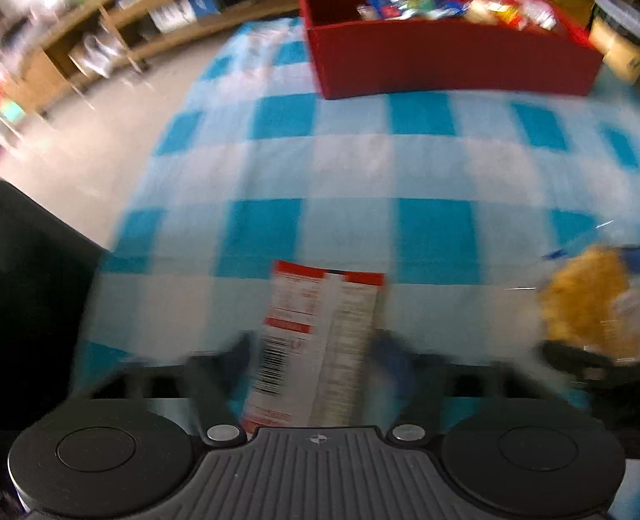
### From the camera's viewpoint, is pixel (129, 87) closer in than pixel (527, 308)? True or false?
false

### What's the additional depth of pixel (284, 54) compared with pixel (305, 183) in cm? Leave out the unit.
7.7

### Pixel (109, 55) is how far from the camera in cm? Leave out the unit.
74.5

